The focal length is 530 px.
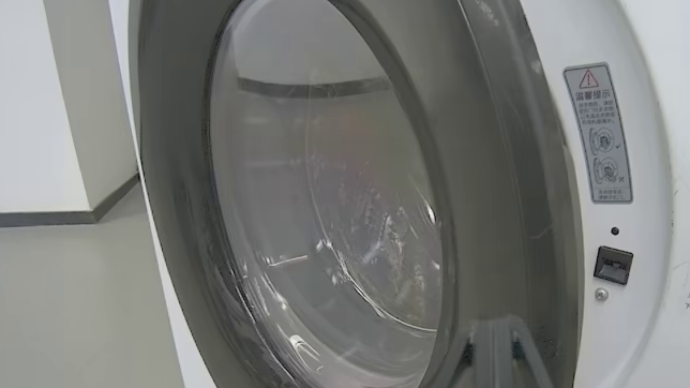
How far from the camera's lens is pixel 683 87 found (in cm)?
25.3

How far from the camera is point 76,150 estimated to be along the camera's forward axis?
184.2 centimetres

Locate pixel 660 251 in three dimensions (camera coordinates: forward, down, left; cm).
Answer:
(28.2, 3.1, -18.5)

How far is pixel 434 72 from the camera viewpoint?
0.714 feet

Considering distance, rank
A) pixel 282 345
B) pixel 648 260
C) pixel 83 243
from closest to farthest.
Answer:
pixel 648 260, pixel 282 345, pixel 83 243

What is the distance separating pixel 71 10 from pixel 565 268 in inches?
76.50

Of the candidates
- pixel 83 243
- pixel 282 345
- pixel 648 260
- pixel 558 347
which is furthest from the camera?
pixel 83 243

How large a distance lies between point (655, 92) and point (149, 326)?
117.8cm

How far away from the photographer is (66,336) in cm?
122.0

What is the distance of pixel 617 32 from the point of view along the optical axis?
0.284 metres

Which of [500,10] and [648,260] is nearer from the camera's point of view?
[500,10]

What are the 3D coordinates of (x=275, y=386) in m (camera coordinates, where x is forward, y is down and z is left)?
(0.489, 0.176, 0.065)

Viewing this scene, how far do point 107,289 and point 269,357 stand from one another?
1047 mm

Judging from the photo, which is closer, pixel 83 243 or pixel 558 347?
pixel 558 347

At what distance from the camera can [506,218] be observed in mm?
195

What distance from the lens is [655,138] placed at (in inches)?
10.86

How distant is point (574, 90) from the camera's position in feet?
1.019

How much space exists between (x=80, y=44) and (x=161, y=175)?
5.037 feet

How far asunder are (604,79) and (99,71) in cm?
193.5

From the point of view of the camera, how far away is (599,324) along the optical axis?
322mm

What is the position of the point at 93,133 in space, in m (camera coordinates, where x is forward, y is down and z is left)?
(1.944, -0.174, 0.775)

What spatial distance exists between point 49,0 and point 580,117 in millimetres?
1772

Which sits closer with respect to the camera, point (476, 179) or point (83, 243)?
point (476, 179)
